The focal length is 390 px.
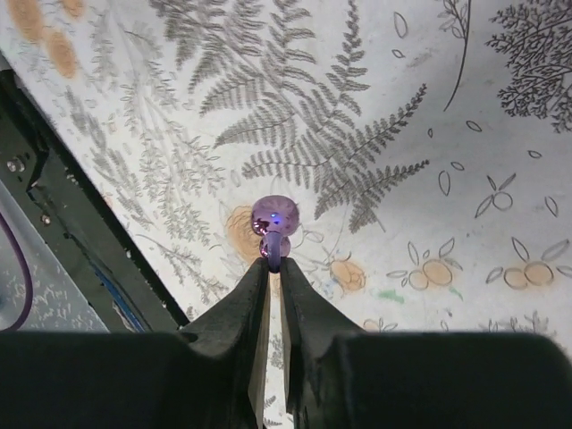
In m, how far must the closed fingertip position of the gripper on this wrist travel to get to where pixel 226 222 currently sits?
0.084

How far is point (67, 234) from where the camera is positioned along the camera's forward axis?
0.339m

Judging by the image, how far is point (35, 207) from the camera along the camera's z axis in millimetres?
355

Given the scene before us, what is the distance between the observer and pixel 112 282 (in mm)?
339

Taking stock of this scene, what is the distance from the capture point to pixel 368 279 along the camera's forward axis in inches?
7.40

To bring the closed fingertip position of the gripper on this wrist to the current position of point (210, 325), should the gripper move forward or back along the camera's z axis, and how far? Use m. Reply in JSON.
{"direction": "back", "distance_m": 0.068}

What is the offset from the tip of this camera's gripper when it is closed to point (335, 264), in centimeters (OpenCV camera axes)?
(2.9, 0.5, 4.6)

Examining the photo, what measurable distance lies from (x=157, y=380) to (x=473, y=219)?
0.143 meters

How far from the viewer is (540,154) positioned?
0.425 feet

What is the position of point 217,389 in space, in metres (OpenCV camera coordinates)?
(-0.009, 0.023, 0.050)

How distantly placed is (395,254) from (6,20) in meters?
0.302

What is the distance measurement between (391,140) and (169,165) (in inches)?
5.41

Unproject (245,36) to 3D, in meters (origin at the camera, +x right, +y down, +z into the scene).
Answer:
(-0.018, -0.079, 0.170)

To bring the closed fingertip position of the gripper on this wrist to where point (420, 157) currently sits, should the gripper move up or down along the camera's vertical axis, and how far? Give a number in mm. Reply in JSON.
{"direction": "up", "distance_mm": 42}

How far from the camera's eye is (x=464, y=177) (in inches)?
5.72

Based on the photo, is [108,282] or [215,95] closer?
[215,95]

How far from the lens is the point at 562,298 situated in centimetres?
14.4

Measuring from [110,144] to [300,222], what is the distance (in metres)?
0.149

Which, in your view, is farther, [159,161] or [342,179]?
[159,161]

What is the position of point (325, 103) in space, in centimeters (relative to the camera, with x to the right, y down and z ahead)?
(1.7, -4.7, 16.3)

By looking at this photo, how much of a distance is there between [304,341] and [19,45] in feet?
1.018

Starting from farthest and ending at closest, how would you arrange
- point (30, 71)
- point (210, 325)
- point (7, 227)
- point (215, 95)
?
1. point (7, 227)
2. point (30, 71)
3. point (215, 95)
4. point (210, 325)

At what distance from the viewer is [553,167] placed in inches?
5.08

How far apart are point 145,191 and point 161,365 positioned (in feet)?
0.784

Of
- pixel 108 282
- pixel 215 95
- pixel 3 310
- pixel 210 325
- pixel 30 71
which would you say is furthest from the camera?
pixel 3 310

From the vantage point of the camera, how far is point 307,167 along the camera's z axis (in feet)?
0.592

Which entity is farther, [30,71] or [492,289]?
[30,71]
